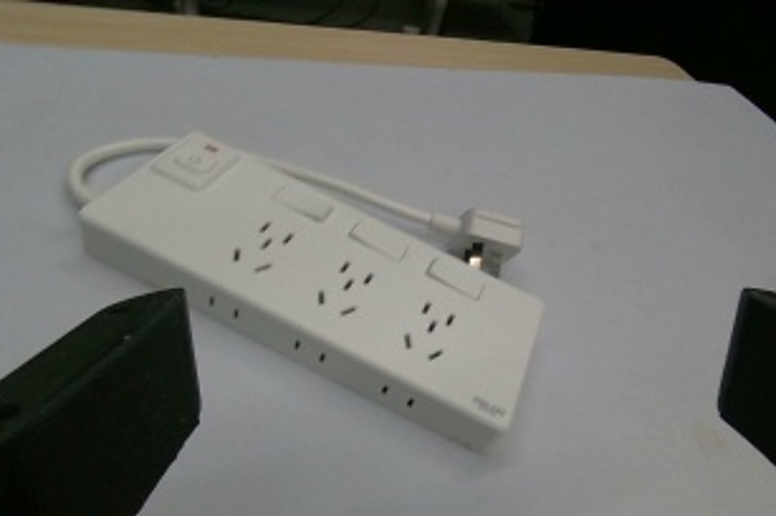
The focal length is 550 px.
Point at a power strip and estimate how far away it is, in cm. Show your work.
Position in the image: (317, 287)
Endpoints: (120, 181), (522, 382)
Size in pixels = sqrt((522 - 120)^2 + (382 - 181)^2) = 449 px
Real size: about 21.1 cm
Distance from the camera = focal length * real size / size in pixels = 550 * 21.1 / 449 = 25.8 cm
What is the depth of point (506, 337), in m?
0.26
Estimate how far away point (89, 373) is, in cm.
6.5
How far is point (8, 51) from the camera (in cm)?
33.1
